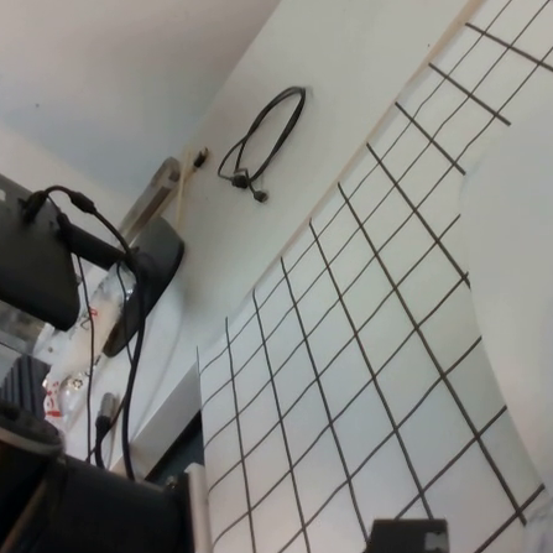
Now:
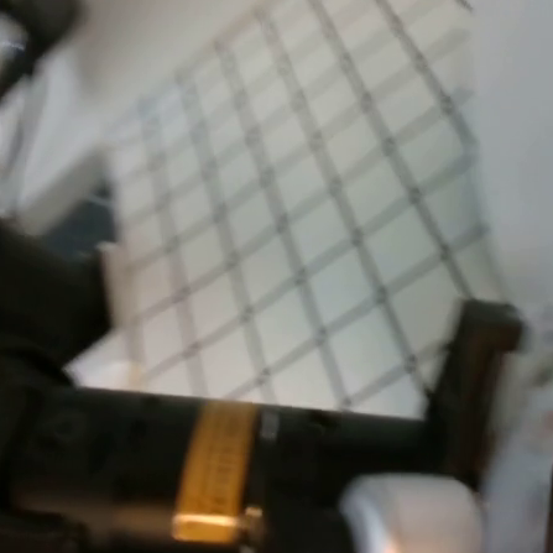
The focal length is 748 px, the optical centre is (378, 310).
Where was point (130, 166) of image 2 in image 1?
[217, 385]
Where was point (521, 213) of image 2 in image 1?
[524, 385]
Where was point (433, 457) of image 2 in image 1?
out of view
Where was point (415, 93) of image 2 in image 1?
[441, 271]
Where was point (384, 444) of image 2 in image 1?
moved
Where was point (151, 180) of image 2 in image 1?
[232, 395]
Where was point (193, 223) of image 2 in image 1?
[263, 433]
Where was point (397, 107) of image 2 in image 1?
[427, 287]
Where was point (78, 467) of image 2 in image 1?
moved
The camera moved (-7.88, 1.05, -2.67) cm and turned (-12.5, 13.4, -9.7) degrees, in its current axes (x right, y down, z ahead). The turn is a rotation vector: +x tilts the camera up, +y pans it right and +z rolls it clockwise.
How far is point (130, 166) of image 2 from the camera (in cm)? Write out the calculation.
Match in image 1: (217, 385)
Lens distortion: small
Without the rotation = (217, 385) rotated by (12.5, -13.4, 9.7) degrees = (22, 174)
Parallax in x = 22 - 130 = -108 px
Pixels from centre = 22 - 378 = -356 px
Depth = (focal length × move right - pixels from centre × move ahead) / parallax = (748 × (-7.88) - (-356) × (-2.67)) / (-108) = (-5894.24 - 950.52) / (-108) = -6844.76 / (-108) = 63.4 cm
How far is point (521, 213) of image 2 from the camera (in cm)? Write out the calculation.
Match in image 1: (524, 385)
Lens distortion: small
Without the rotation = (524, 385) rotated by (12.5, -13.4, 9.7) degrees = (347, 230)
Parallax in x = 347 - 521 = -174 px
Pixels from centre = 347 - 378 = -31 px
Depth = (focal length × move right - pixels from centre × move ahead) / parallax = (748 × (-7.88) - (-31) × (-2.67)) / (-174) = (-5894.24 - 82.77) / (-174) = -5977.01 / (-174) = 34.4 cm
